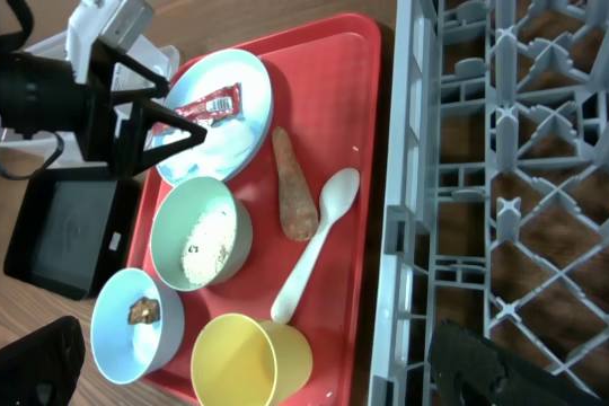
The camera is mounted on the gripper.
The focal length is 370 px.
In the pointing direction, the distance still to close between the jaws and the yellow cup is 0.155 m.
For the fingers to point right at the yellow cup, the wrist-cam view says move down.
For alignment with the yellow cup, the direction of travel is left.
